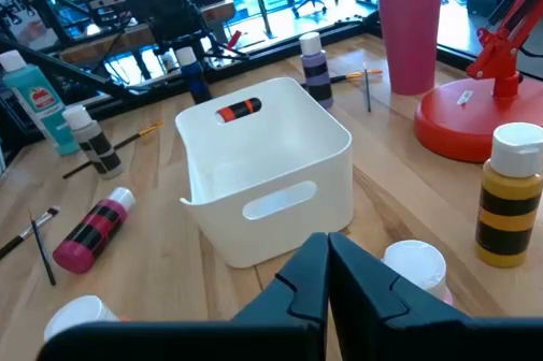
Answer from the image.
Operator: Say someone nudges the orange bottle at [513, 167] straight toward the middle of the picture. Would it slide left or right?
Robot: Left.
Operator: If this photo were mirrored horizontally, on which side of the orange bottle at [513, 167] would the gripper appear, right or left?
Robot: Right.
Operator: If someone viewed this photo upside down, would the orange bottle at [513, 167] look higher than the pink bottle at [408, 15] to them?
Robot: Yes.
